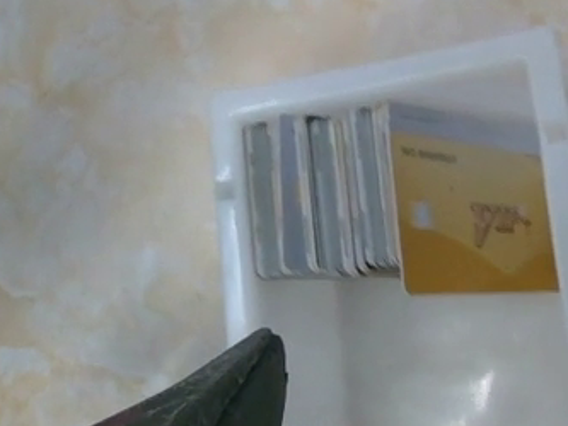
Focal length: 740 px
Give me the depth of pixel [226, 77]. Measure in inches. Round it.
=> That's 14 inches.
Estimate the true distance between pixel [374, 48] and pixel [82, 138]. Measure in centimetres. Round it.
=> About 15 centimetres, straight-line.
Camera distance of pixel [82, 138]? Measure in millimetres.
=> Its depth is about 385 millimetres.
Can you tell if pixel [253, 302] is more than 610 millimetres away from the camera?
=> nope
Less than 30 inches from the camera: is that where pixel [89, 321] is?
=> yep
